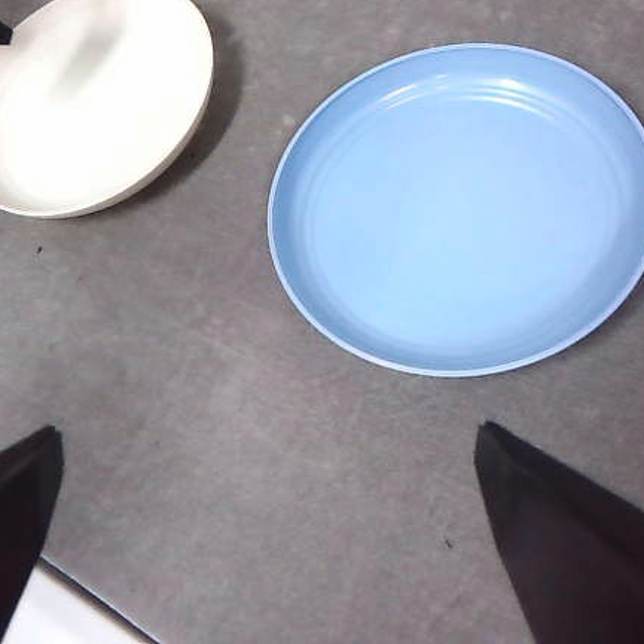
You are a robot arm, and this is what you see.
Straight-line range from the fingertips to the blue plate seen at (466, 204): 28.2 centimeters.
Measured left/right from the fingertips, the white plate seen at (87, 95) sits 13.5 centimeters left.
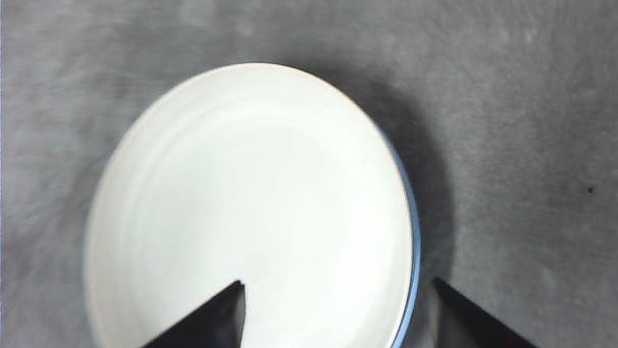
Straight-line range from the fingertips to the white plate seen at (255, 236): 15.7 centimeters.
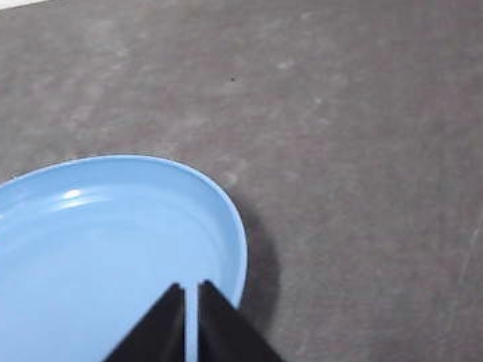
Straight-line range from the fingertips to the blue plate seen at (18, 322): 20.0 centimeters.
